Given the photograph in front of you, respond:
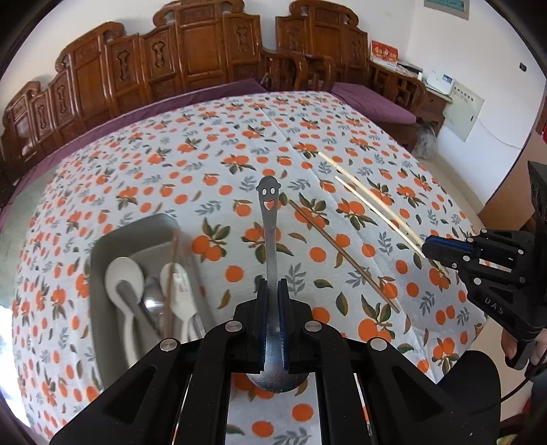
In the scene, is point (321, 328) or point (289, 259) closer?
point (321, 328)

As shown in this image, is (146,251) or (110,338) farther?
(146,251)

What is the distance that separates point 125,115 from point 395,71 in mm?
1670

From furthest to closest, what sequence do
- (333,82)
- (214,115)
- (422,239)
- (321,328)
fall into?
1. (333,82)
2. (214,115)
3. (422,239)
4. (321,328)

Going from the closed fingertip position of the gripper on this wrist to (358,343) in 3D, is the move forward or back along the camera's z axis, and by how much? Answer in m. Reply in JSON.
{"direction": "back", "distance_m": 0.057}

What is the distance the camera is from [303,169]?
343 mm

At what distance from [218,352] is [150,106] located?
1.240m

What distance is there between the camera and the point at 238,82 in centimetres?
95.9

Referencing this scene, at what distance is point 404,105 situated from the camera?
0.956m

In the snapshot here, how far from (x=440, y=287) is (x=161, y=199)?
0.442 m

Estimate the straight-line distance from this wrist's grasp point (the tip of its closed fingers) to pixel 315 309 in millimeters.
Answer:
104

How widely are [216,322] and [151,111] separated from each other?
1.084 metres

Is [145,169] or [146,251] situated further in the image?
[145,169]

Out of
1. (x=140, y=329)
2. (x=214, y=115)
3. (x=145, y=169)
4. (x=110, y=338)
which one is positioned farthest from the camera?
(x=214, y=115)

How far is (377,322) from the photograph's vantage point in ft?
0.662

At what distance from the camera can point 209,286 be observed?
0.731ft

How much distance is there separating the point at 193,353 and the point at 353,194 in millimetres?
312

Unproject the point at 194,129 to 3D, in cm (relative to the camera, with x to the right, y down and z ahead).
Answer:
(-18.6, -24.3, 42.8)

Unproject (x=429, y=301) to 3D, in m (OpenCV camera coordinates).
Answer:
(0.209, 0.091, 0.213)

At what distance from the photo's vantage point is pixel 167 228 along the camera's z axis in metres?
0.226

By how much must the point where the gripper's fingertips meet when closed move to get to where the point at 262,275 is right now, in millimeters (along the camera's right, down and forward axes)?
(-12, 13, 104)

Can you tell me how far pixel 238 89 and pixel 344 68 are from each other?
0.808 metres

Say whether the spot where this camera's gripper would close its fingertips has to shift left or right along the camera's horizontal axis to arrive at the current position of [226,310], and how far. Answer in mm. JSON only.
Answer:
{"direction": "left", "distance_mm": 49}

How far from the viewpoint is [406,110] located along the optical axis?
0.959 meters

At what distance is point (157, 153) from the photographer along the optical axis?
37.2 cm

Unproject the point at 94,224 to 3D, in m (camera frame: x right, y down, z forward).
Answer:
(-0.308, -0.015, 0.265)

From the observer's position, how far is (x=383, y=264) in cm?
24.5
